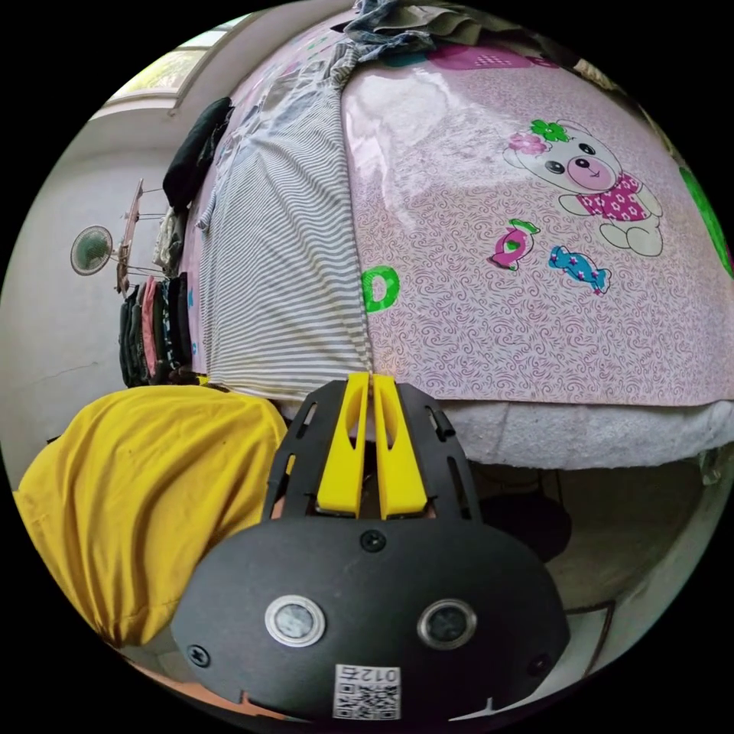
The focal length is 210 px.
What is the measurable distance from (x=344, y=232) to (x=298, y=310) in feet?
0.33

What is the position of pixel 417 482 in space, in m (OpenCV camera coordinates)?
(0.016, 0.035, 0.063)

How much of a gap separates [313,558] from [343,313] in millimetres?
180

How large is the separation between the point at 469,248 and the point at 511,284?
3.9cm

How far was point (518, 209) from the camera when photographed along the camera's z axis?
101 millimetres

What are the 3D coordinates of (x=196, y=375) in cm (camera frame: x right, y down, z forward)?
(-62.9, 0.8, 63.9)

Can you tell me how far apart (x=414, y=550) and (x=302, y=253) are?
261 millimetres

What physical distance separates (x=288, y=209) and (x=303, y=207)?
2.6 centimetres

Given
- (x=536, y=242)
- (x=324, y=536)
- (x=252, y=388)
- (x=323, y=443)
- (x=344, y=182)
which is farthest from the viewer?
(x=252, y=388)

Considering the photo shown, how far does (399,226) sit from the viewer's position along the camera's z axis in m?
0.15

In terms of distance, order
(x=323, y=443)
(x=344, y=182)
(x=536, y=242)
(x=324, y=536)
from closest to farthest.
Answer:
(x=324, y=536)
(x=323, y=443)
(x=536, y=242)
(x=344, y=182)

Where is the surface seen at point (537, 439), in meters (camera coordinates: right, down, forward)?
(0.124, 0.048, 0.124)

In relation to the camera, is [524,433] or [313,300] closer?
[524,433]

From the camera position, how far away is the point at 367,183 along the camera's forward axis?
160mm

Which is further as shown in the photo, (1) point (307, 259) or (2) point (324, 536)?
(1) point (307, 259)

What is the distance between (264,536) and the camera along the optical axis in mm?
42

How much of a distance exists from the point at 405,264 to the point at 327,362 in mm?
121

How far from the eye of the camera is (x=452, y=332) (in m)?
0.14

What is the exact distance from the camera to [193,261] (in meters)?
0.54

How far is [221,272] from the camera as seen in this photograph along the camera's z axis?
342 millimetres

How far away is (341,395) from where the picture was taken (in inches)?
3.86

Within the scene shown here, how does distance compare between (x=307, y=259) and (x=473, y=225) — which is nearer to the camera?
(x=473, y=225)

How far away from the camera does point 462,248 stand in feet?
0.43
